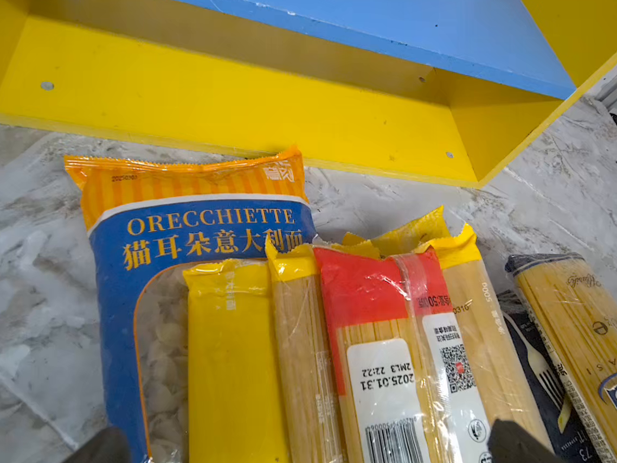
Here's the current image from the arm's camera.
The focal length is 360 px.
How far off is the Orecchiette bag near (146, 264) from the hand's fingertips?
~6.7 inches.
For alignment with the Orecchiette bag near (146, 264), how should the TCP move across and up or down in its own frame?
Left by 3.9 inches, down by 1.0 inches.
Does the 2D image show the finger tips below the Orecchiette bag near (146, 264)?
Yes.
